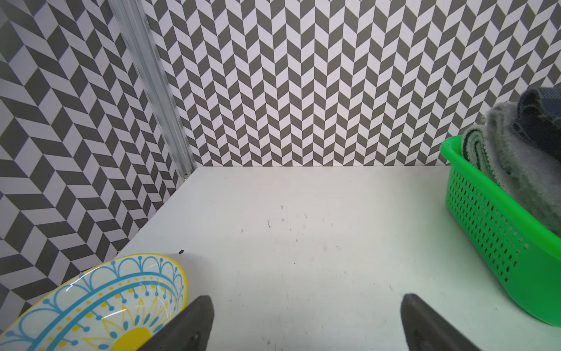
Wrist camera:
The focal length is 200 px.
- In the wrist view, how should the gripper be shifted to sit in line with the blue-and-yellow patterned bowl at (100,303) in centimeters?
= left by 18.4, down by 10.2
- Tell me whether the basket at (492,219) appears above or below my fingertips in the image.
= Above
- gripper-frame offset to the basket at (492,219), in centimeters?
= right by 23.4, down by 5.1, forward by 11.6
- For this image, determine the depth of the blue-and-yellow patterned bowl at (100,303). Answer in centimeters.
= 19.3
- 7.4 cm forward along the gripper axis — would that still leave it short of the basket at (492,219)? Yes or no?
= Yes
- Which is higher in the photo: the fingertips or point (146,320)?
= The fingertips
